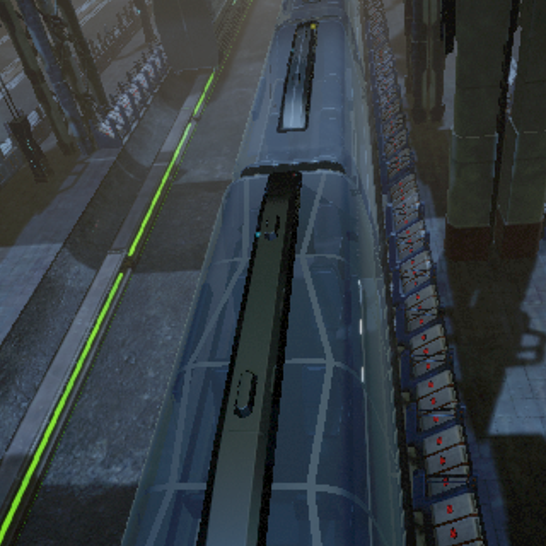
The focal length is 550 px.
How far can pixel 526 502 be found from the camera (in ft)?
31.0

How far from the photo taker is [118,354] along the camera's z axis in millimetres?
15073

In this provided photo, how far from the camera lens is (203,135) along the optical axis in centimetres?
2384

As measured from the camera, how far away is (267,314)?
6.52 m

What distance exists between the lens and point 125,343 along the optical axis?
1531 centimetres

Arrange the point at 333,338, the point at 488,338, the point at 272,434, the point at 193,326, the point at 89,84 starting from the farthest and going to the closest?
the point at 89,84 > the point at 488,338 > the point at 333,338 > the point at 193,326 > the point at 272,434

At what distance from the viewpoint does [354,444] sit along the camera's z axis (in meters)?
9.23

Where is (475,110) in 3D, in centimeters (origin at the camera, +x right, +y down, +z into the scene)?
(423, -343, 1103)

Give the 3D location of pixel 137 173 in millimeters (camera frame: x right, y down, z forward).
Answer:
(-5367, -4040, 21621)

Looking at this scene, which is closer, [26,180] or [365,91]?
[26,180]

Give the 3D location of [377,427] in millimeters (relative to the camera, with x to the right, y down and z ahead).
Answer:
(1640, 2360, 8640)

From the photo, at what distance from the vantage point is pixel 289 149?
12353mm

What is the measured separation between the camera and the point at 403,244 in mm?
14160

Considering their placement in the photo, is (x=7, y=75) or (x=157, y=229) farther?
(x=7, y=75)

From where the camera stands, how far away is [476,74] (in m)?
10.5

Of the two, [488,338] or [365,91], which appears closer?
[488,338]

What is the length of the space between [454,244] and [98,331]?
989 centimetres

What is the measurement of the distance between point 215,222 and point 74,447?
8520 mm

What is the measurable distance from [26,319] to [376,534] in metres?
11.3

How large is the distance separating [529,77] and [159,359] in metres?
11.0

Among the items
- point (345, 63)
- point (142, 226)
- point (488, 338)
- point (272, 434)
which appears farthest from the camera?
point (142, 226)

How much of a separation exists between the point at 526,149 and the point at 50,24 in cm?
1837

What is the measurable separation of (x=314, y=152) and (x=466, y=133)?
3.58 meters
